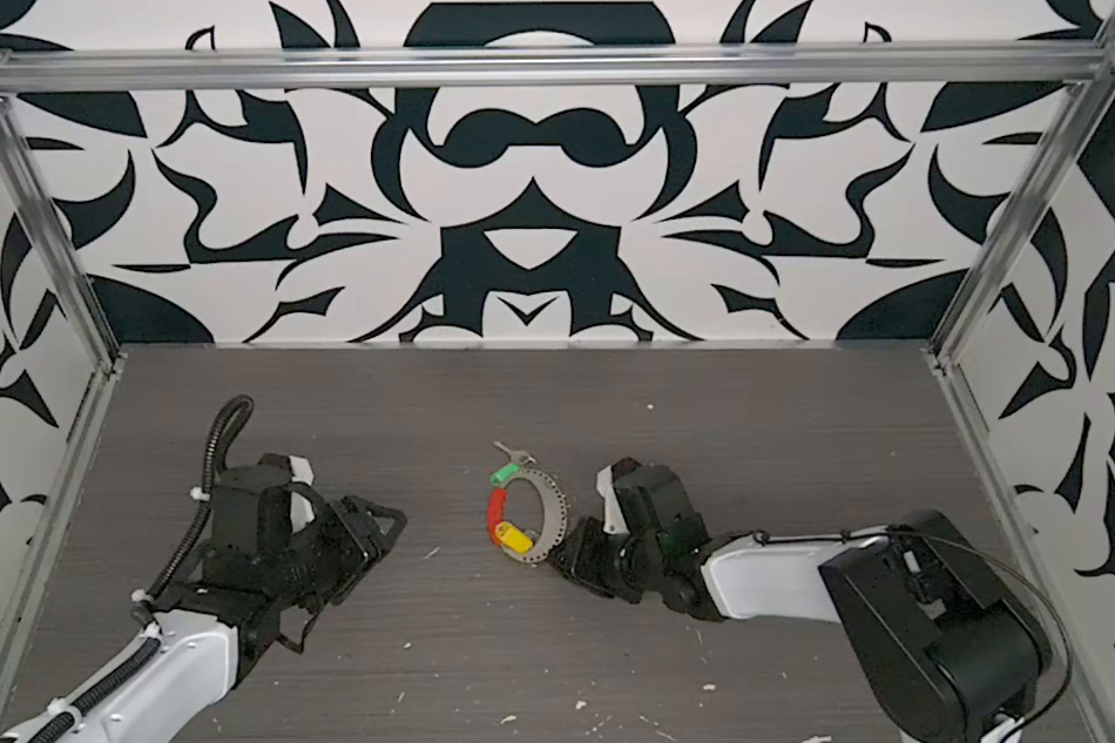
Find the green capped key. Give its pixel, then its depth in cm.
(502, 474), 109.3 cm
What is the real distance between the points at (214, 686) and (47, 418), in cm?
68.1
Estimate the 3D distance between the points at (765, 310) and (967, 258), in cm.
25.9
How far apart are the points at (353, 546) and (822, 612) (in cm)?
38.8
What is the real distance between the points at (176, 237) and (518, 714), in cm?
73.0
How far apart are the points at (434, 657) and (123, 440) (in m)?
0.540
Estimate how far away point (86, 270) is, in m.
1.180
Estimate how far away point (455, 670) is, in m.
0.935
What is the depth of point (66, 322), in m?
1.197
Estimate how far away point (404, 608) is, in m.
0.984
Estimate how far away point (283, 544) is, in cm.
72.3
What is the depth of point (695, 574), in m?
0.757
